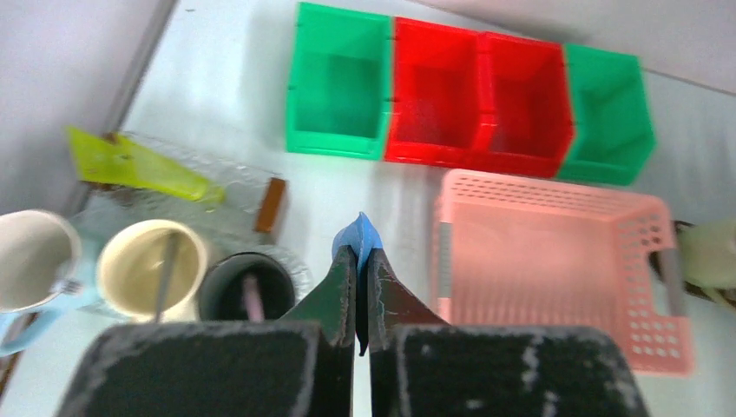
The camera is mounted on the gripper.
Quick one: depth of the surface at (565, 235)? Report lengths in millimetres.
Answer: 519 mm
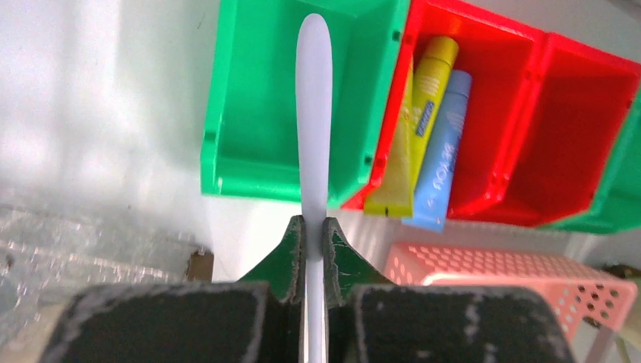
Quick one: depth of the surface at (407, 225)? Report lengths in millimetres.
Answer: 367 mm
